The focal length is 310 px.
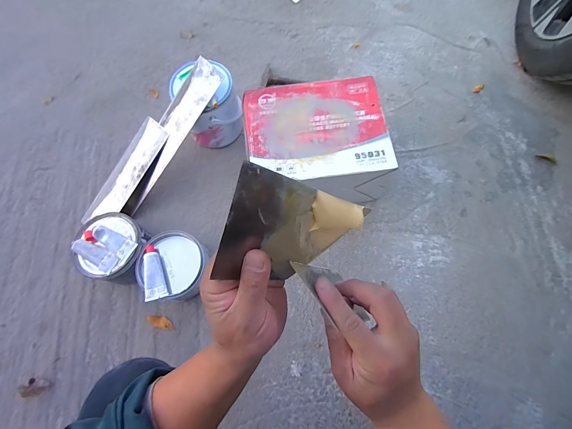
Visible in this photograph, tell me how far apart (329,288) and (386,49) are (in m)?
0.978

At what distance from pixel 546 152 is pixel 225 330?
1018 millimetres

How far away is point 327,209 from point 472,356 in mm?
648

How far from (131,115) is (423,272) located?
94.7cm

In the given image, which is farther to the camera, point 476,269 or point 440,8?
point 440,8

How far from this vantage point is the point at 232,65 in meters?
0.989

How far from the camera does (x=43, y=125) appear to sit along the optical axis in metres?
0.936

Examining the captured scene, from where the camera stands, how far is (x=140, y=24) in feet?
3.520

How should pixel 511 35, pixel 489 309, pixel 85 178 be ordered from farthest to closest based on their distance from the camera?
pixel 511 35
pixel 85 178
pixel 489 309

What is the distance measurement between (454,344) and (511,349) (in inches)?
4.97

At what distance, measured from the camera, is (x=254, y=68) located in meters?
0.979

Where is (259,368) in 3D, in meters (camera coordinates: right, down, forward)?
(-0.060, 0.340, 0.684)

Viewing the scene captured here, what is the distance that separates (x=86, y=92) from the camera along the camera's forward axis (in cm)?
96.7

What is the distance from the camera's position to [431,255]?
2.532 feet

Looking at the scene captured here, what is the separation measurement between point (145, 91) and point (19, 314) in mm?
696

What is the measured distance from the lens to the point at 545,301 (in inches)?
28.89

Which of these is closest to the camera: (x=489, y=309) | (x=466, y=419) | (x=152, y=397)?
(x=152, y=397)

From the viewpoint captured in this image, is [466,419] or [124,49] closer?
[466,419]

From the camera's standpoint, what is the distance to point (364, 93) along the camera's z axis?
0.719 metres

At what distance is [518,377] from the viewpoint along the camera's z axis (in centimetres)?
67.7

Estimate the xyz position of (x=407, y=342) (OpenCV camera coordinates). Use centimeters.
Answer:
(11.1, 11.7, 28.0)

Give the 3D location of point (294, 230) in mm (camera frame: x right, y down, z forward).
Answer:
(8, 13, 261)

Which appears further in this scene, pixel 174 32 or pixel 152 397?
pixel 174 32
